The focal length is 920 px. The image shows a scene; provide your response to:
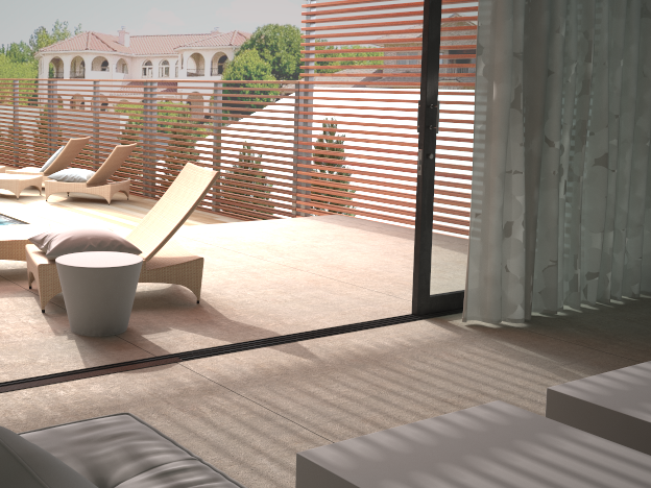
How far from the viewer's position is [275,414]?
382 cm

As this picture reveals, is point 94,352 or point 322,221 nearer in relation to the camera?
point 94,352

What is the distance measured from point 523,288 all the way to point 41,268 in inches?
110

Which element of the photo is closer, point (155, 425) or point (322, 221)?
point (155, 425)

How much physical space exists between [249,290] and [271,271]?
26.5 inches

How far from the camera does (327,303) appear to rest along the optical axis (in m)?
5.88

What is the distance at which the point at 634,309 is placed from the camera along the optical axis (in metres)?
5.99

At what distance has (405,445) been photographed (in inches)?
114

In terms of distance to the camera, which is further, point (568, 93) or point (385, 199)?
point (385, 199)

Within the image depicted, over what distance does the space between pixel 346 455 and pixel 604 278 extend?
368cm

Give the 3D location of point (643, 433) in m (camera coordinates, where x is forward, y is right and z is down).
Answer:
(3.23, 1.05, 0.63)

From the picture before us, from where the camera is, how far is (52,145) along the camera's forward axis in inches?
634

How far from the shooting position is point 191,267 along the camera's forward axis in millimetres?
5680

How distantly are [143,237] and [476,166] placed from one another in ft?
7.14

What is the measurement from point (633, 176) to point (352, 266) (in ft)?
7.03

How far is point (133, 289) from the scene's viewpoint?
4.97 metres

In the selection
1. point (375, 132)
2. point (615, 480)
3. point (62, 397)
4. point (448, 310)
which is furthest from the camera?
point (375, 132)

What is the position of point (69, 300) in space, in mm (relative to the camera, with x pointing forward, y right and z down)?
(4883, -1373, 307)

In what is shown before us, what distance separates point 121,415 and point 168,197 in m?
3.66

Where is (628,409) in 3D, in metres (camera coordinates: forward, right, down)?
(3.33, 1.04, 0.56)

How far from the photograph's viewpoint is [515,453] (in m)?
2.88

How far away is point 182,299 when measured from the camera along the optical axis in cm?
583

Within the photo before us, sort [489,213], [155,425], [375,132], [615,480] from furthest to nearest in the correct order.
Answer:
[375,132], [489,213], [155,425], [615,480]
